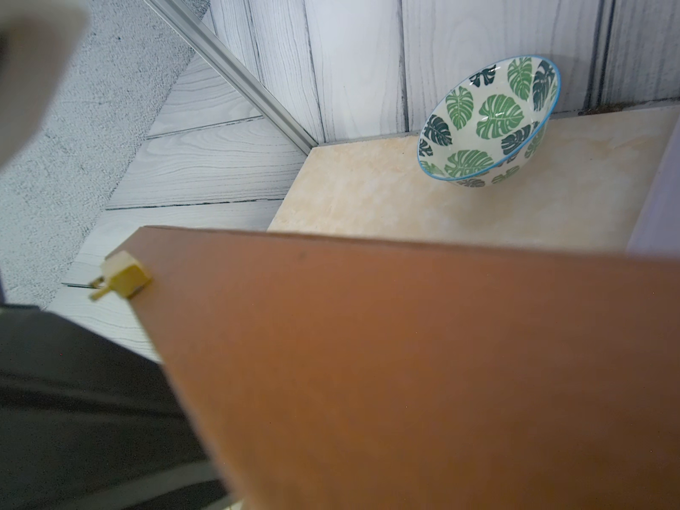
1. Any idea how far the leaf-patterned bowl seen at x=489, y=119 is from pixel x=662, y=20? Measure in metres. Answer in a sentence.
A string stretched from the leaf-patterned bowl seen at x=489, y=119 to pixel x=662, y=20 would measure 0.12 m.
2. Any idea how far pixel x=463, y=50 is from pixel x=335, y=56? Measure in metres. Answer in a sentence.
A string stretched from pixel x=463, y=50 to pixel x=335, y=56 would measure 0.17 m.
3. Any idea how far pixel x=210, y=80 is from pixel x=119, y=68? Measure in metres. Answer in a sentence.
A string stretched from pixel x=210, y=80 to pixel x=119, y=68 would measure 0.12 m.
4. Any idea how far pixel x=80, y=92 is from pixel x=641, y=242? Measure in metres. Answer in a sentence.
A string stretched from pixel x=80, y=92 to pixel x=641, y=242 would measure 0.68 m.
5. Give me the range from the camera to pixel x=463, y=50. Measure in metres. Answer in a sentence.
From the lens, pixel x=463, y=50 is about 0.28 m away.
